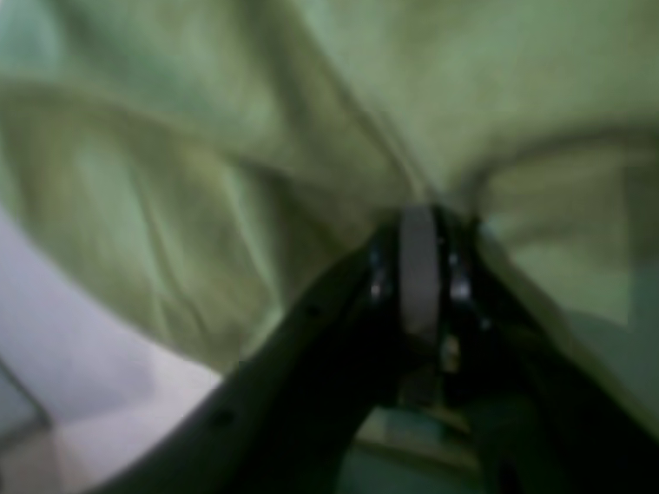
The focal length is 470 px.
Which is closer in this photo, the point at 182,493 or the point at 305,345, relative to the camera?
the point at 182,493

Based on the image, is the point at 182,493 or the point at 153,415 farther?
the point at 153,415

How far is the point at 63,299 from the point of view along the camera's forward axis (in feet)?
0.89

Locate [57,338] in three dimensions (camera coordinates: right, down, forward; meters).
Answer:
(-0.153, 0.053, 0.301)

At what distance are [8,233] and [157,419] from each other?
133 millimetres

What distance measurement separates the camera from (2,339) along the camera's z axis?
376 mm

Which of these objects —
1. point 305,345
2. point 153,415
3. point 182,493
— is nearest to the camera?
point 182,493

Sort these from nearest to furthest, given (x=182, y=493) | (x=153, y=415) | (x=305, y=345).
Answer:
(x=182, y=493), (x=305, y=345), (x=153, y=415)

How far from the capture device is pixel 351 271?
99mm

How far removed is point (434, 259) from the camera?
96 mm

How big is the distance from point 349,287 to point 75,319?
0.22 m

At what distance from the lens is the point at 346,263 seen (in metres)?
0.10

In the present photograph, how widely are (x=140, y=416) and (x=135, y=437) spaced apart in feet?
0.08

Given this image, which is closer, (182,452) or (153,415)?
(182,452)

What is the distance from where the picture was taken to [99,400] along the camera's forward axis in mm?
295

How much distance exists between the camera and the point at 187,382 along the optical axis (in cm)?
20.9

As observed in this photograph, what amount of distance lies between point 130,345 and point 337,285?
174 mm

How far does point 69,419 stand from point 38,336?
0.07 meters

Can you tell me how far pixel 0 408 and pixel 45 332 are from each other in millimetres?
81

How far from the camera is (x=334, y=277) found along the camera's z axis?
3.85 inches

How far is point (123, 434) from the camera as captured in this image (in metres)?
0.29

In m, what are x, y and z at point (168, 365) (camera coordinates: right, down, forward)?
(-0.067, 0.051, 0.214)

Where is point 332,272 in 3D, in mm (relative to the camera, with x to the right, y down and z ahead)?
(1, 5, 100)
